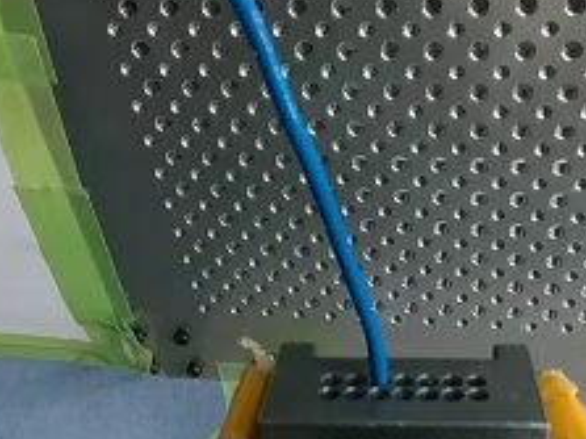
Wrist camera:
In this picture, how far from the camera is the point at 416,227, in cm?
42.0 centimetres

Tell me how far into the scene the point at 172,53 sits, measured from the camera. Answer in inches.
15.5 inches

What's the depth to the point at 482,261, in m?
0.424 metres

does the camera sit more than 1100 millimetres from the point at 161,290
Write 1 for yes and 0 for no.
0

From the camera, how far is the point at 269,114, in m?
0.400 metres

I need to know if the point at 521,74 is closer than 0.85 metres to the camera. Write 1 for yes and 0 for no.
1

